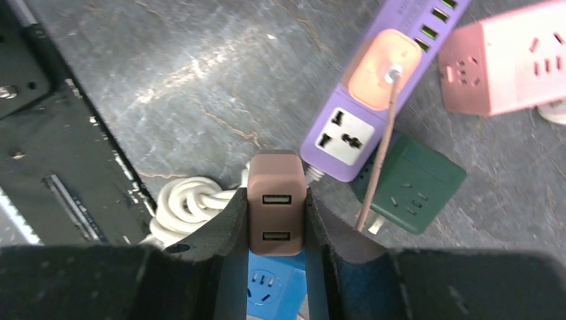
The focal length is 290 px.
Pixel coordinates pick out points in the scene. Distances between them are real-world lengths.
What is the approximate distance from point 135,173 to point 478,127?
0.988 ft

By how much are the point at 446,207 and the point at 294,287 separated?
156 millimetres

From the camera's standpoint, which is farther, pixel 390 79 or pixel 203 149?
pixel 203 149

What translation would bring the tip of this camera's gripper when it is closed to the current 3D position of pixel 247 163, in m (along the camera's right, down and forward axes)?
(-0.028, -0.015, 0.104)

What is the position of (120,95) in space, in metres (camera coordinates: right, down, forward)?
(-0.137, -0.056, 0.244)

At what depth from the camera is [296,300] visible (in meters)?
0.217

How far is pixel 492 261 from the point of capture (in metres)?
0.033

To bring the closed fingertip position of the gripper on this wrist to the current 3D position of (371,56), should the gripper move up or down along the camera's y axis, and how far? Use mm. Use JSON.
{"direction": "up", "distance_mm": 75}

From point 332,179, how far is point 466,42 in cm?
13.9

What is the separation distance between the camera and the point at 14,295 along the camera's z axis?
3.1 centimetres

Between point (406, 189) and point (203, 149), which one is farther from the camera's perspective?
point (203, 149)

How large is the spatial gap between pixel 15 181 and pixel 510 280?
35.2 centimetres

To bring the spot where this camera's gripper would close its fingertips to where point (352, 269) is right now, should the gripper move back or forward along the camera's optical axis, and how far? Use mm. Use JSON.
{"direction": "back", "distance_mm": 102}

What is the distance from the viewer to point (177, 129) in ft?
0.818

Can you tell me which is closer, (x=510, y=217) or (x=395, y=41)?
(x=395, y=41)

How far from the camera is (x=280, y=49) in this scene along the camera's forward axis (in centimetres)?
23.1

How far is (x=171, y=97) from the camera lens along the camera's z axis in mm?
243

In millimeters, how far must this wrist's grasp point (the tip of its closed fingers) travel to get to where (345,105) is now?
96

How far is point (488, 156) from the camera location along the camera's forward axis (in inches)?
9.70

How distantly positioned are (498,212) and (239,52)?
26.7 centimetres

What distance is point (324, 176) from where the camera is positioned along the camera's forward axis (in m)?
0.255

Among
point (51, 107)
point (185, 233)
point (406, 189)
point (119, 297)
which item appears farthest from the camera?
point (51, 107)

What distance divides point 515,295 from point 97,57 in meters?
0.290

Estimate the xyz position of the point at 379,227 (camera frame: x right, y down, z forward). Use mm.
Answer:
(90, 61, 264)

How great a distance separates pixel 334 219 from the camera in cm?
10.1

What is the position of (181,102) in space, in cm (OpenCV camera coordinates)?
(-8.5, -5.0, 24.3)

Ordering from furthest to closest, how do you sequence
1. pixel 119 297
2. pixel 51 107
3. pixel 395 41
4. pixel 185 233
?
pixel 51 107 → pixel 185 233 → pixel 395 41 → pixel 119 297
